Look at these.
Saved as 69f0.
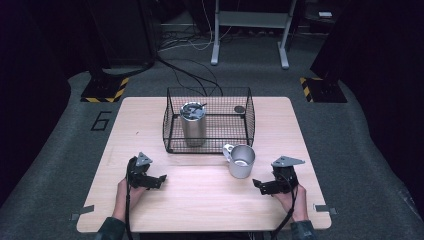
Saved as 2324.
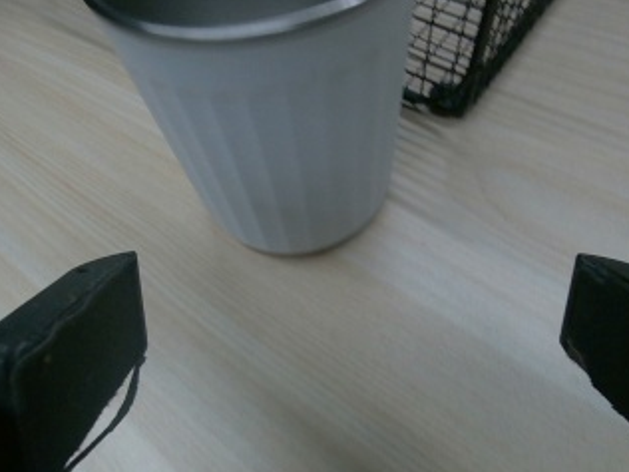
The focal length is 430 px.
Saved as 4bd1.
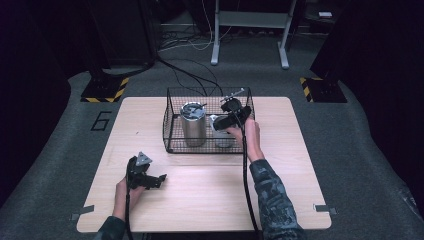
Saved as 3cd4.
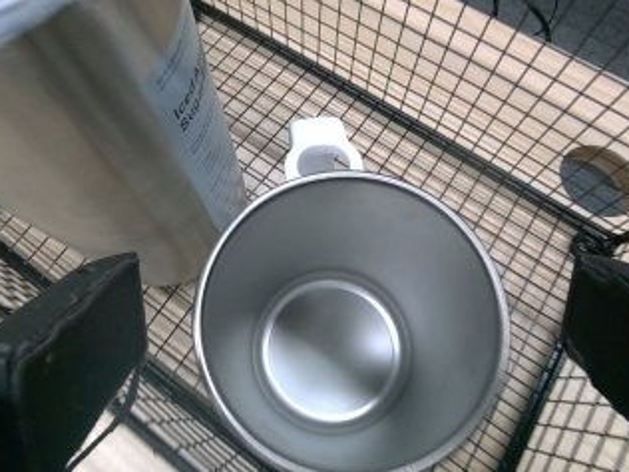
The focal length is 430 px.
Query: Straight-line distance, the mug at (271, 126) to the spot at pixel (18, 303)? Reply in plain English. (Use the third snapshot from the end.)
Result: ~137 mm
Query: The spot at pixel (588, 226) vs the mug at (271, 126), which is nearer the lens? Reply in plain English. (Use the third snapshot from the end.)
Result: That would be the mug at (271, 126).
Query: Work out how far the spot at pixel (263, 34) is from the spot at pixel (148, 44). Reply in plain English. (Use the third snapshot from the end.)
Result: I get 28 mm.
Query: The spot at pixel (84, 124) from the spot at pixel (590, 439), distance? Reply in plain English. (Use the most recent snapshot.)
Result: That's roughly 253 mm.
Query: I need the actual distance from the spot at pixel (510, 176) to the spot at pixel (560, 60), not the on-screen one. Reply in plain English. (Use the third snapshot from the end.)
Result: Close to 83 mm.
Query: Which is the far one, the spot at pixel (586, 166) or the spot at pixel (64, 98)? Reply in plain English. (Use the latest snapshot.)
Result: The spot at pixel (586, 166), it's more distant.
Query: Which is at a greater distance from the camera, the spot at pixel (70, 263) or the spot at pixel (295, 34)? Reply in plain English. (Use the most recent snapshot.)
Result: Looks like the spot at pixel (295, 34).
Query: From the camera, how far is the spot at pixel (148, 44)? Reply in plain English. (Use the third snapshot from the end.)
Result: About 97 mm.
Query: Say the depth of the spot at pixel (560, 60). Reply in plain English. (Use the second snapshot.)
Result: Approximately 220 mm.
